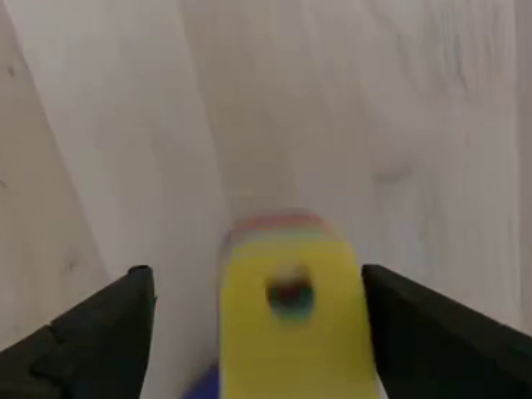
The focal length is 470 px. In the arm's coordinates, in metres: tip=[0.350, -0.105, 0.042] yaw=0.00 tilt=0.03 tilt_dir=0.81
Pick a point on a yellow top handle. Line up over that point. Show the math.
Yellow top handle: at (294, 360)
Going straight down, the gripper lands at: (254, 284)
Offset right in the picture ≈ 0.005 m
Offset up in the picture ≈ -0.003 m
Picture right, in the arm's axes = (cos(yaw), sin(yaw)) = (cos(0.00), sin(0.00)) = (1.000, 0.000)
Picture up, in the arm's axes = (-sin(yaw), cos(yaw)) = (0.000, 1.000)
Move = offset right × picture right + offset up × picture up = 0.005 × (1.000, 0.000) + (-0.003) × (0.000, 1.000) = (0.005, -0.003) m
Target = tip + move = (0.350, -0.105) + (0.005, -0.003) = (0.355, -0.108) m
Distance to move = √(0.005² + (-0.003)²) = 0.006 m
Lined up already (within 0.02 m)? 0.006 < 0.02, so yes
